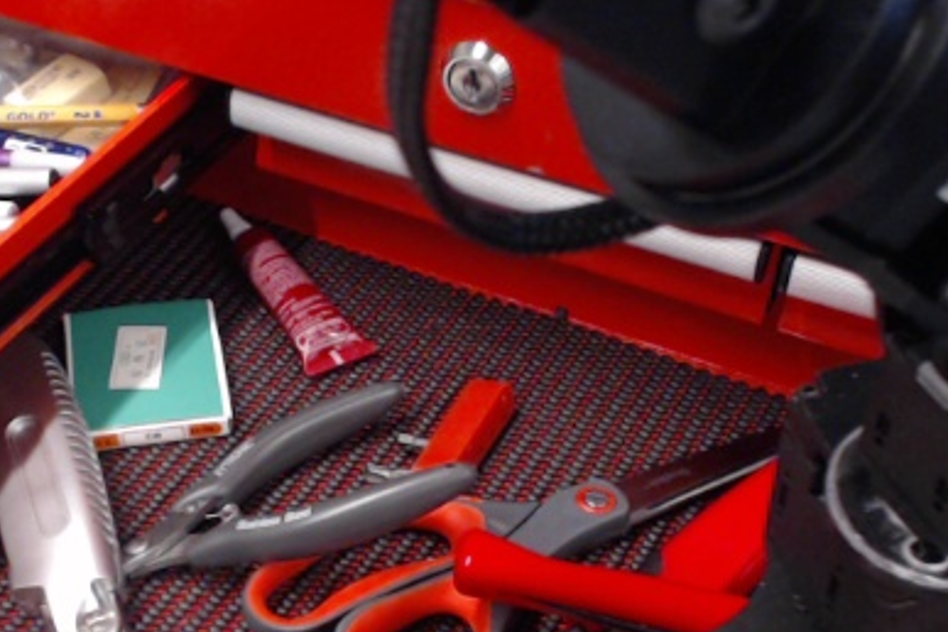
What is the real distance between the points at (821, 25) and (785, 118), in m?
0.009
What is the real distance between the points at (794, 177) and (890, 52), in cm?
1.5
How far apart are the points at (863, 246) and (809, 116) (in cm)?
4.3
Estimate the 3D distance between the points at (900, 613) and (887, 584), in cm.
1.3
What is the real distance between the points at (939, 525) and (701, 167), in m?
0.118
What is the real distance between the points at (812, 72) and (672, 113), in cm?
1.4
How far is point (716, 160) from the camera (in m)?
0.149
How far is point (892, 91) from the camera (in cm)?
14.3
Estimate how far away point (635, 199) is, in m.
0.163
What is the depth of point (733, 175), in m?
0.151
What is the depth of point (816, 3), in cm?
14.2
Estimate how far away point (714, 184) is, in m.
0.154
